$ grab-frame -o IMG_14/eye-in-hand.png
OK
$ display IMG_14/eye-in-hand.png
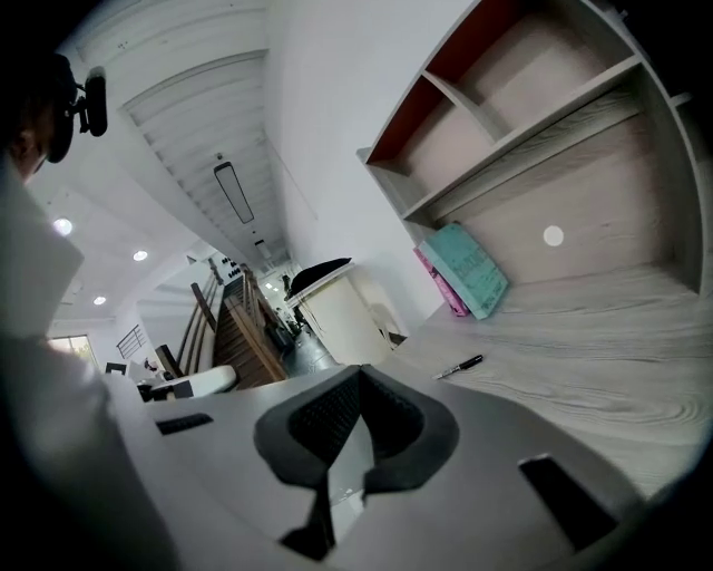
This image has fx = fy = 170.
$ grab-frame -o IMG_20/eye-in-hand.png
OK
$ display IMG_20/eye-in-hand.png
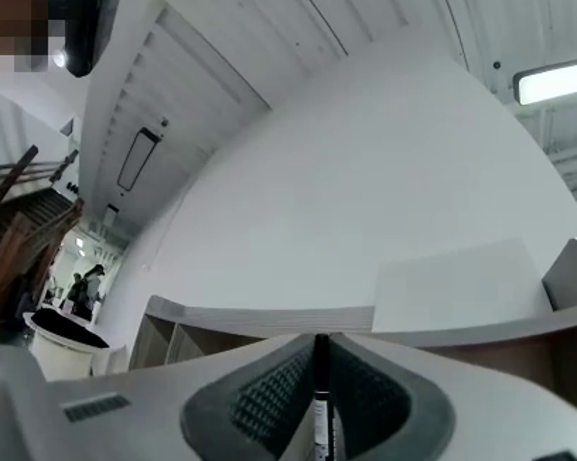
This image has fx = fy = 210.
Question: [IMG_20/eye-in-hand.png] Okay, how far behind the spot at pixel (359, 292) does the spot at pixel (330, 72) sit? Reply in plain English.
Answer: Looks like 83.1 cm.

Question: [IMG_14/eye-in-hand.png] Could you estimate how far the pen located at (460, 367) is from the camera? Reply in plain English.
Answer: About 28.7 cm from the camera.

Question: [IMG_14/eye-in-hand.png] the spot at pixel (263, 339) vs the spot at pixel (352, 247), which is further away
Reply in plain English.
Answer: Looks like the spot at pixel (263, 339).

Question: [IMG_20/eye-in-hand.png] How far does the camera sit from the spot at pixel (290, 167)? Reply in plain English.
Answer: Estimated at 71.8 cm.

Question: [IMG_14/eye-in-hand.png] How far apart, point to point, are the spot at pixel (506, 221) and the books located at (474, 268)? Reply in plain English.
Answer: 15.2 cm

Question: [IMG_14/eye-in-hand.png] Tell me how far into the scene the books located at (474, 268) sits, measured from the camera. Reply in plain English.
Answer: About 40.3 cm.

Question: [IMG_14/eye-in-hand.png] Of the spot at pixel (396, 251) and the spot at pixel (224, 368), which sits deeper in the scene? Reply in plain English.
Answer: The spot at pixel (396, 251) is further.

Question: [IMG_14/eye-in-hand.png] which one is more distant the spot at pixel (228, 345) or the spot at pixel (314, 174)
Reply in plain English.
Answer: I think the spot at pixel (228, 345).

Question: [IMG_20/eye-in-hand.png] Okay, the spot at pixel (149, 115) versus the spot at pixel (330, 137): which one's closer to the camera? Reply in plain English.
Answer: The spot at pixel (330, 137) sits closer.

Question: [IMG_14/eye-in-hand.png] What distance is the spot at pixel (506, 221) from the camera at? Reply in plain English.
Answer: Looks like 34.3 cm.

